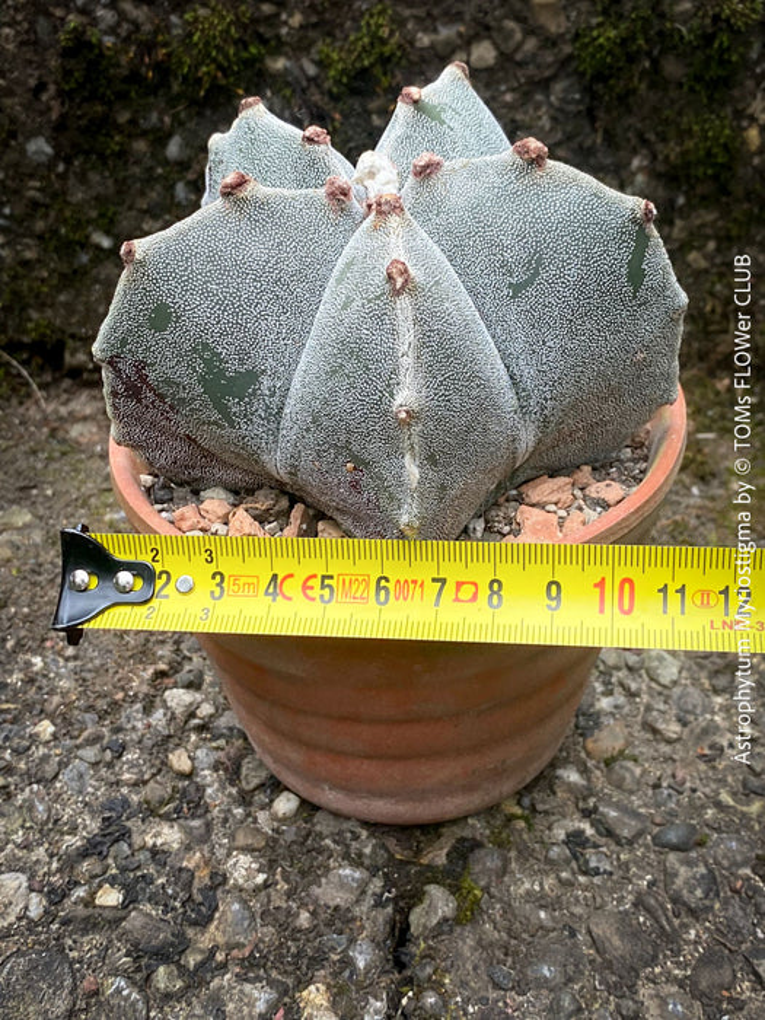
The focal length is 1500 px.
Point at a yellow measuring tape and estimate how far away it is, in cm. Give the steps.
Pixel: (433, 593)
Edges: (66, 582), (759, 599)
Span in pixels = √((759 - 66)² + (599 - 582)²) = 693 px
Real span ≈ 12.6 cm
Depth = focal length × real span / span in pixels = 1500 × 12.6 / 693 = 27.3 cm
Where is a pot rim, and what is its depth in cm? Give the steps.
Pixel: (595, 531)
Edges: (118, 496), (673, 478)
Span in pixels = √((673 - 118)² + (496 - 478)²) = 555 px
Real span ≈ 11.0 cm
Depth = focal length × real span / span in pixels = 1500 × 11.0 / 555 = 29.7 cm
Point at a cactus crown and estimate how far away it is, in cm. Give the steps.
Pixel: (391, 318)
Edges: (93, 348), (684, 296)
Span in pixels = √((684 - 93)² + (348 - 296)²) = 593 px
Real span ≈ 10.9 cm
Depth = focal length × real span / span in pixels = 1500 × 10.9 / 593 = 27.6 cm
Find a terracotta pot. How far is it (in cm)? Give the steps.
Pixel: (411, 687)
Edges: (249, 730), (595, 652)
Span in pixels = √((595 - 249)² + (730 - 652)²) = 355 px
Real span ≈ 7.3 cm
Depth = focal length × real span / span in pixels = 1500 × 7.3 / 355 = 30.8 cm
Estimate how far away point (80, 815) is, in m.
0.34
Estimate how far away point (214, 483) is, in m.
0.31
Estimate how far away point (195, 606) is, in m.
0.28
